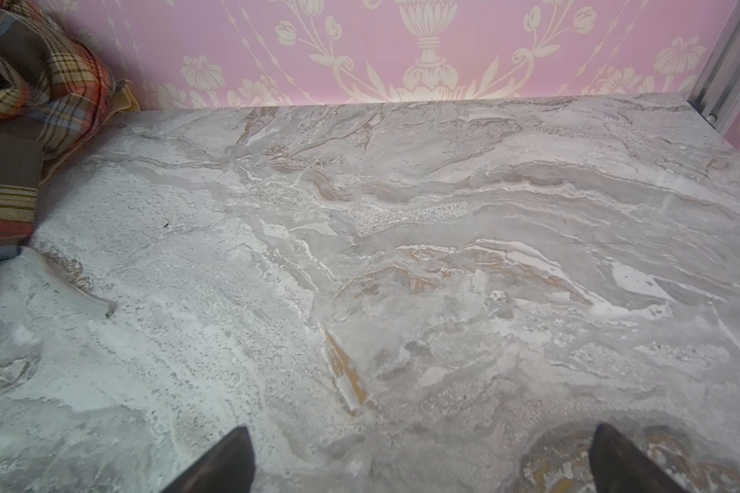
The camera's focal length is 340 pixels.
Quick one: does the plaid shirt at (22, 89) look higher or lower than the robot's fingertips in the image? higher
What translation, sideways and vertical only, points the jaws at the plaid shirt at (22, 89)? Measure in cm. 32.7 cm left, 7.1 cm up
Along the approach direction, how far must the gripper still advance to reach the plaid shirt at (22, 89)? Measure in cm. 25.2 cm
